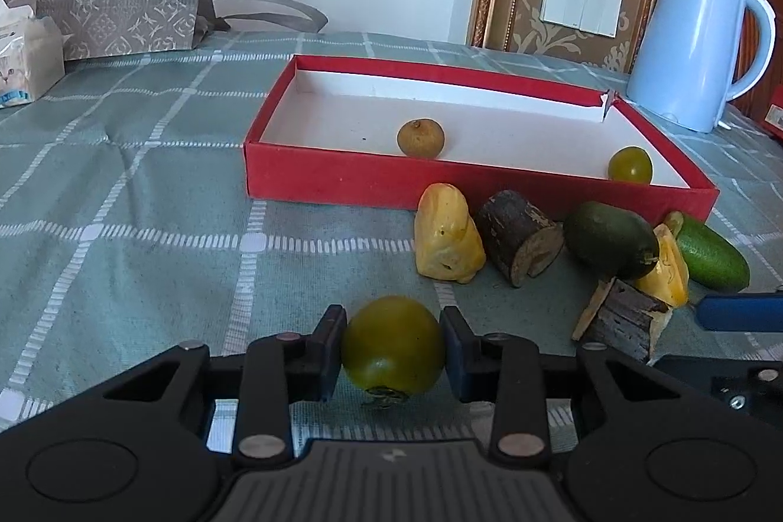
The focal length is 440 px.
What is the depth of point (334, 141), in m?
0.301
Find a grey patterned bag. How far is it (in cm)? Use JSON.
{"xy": [116, 5], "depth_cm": 40.3}
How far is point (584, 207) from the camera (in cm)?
21.3
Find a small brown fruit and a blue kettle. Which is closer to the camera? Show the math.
Small brown fruit: pixel (421, 138), depth ~ 27.4 cm
Blue kettle: pixel (684, 66), depth ~ 48.6 cm
Comparison: 27.4 < 48.6
Answer: small brown fruit
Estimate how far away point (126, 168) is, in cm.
24.6
